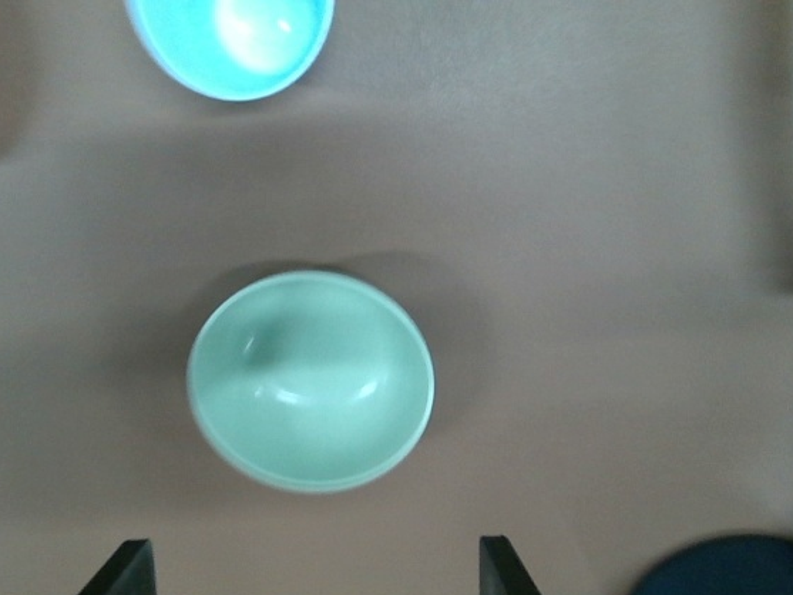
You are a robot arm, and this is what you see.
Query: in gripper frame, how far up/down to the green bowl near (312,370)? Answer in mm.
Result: 22 millimeters up
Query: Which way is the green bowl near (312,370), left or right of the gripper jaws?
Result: left
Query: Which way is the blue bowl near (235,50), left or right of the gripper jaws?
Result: left
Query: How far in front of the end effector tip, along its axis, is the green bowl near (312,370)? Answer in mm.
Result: about 184 millimeters
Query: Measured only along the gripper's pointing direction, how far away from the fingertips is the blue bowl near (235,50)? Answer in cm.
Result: about 14.3 centimeters
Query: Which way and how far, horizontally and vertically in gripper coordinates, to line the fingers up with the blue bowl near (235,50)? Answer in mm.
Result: 50 millimeters left; 196 millimeters up
